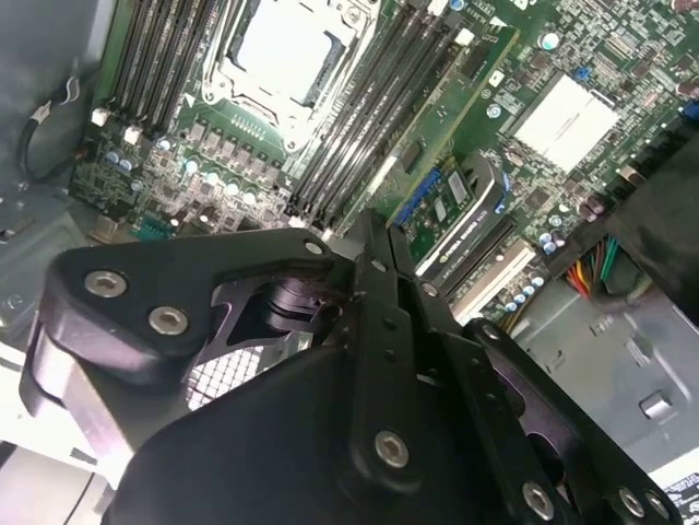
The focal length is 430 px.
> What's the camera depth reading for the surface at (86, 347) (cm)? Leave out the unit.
6.9
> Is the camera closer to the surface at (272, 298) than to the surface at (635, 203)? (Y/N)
Y
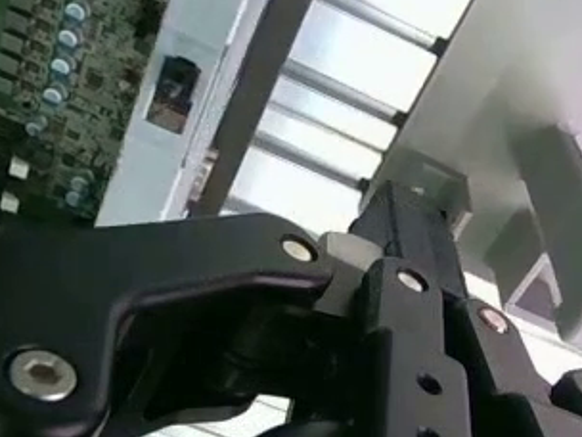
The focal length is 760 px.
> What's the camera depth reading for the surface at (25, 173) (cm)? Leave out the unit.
36.3
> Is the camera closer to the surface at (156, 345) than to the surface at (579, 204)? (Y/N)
Y
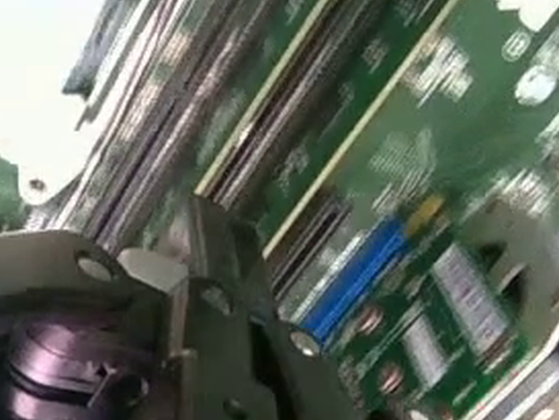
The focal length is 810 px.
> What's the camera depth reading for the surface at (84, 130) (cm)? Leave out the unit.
19.8
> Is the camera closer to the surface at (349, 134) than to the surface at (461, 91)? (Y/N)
Y
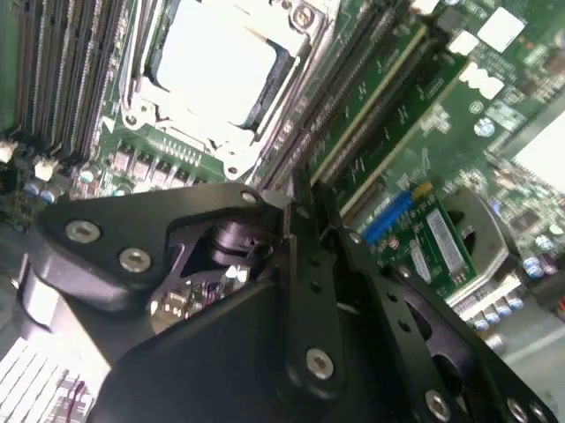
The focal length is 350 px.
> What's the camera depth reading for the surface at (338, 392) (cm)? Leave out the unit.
6.1
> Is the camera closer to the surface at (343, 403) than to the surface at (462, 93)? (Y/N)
Y
